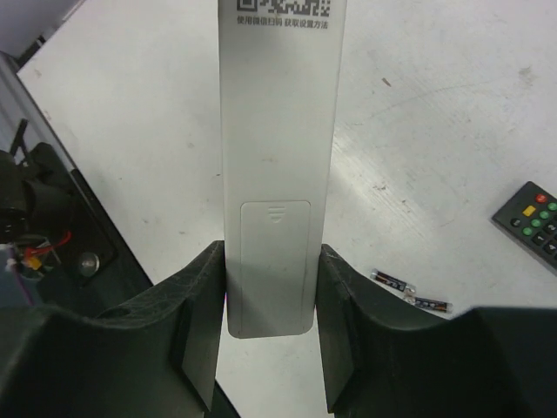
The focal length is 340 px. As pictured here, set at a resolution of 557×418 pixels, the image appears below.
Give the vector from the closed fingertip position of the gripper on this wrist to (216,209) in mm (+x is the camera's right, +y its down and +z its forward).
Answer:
(-66, -17, 243)

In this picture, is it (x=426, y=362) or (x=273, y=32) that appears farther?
(x=273, y=32)

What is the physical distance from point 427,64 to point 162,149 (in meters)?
0.314

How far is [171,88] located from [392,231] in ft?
1.028

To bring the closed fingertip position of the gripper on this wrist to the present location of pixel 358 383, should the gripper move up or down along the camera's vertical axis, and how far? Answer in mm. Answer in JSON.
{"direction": "down", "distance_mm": 21}

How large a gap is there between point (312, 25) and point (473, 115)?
30.1cm

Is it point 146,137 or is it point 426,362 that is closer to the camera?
point 426,362

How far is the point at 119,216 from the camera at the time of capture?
0.425 meters

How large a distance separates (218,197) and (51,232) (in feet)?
0.693

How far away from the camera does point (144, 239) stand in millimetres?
412

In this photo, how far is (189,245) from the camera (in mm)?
396

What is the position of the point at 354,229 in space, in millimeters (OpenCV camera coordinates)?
(79, 22, 349)

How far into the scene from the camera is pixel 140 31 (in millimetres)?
452

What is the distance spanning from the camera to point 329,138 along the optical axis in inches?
4.35

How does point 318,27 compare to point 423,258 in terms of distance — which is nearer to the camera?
point 318,27

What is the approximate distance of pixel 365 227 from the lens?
1.137 feet

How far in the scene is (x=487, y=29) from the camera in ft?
1.111

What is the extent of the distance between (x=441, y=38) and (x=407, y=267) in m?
0.237

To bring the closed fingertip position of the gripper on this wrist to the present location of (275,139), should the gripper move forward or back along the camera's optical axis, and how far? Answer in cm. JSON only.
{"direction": "back", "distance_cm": 4.1}

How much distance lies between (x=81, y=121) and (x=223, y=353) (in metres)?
0.356

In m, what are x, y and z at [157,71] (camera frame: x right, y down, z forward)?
(-0.152, -0.174, 0.437)

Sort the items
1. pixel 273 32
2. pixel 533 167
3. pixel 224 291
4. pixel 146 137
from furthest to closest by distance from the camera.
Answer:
pixel 146 137 → pixel 533 167 → pixel 224 291 → pixel 273 32

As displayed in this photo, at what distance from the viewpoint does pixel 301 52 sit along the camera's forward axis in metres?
0.099

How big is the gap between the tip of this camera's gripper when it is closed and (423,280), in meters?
0.234

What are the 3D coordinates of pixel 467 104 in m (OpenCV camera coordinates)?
(0.189, -0.102, 0.335)

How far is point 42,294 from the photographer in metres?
0.438

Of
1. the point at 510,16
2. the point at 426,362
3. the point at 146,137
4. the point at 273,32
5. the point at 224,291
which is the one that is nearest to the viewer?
the point at 426,362
